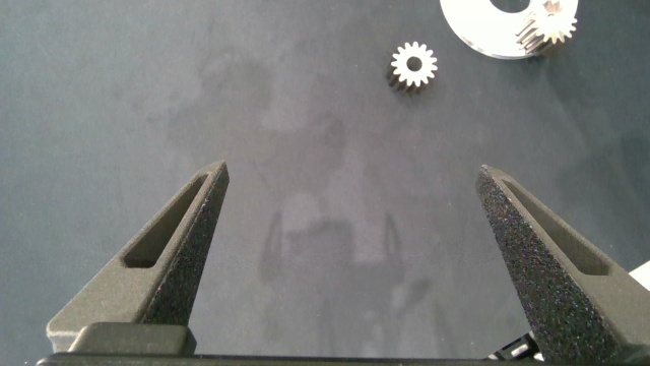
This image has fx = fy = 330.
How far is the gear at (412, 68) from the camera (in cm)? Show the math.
Actual size ≈ 4.4 cm
Edges: (405, 91), (420, 44)
Size in the image = √((420 - 405)² + (91 - 44)²) = 49 px
Depth = focal length × actual size / size in the image = 330 × 4.4 / 49 = 29.6 cm
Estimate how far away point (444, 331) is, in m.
0.304
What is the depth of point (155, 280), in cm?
7.3
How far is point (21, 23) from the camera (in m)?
0.314
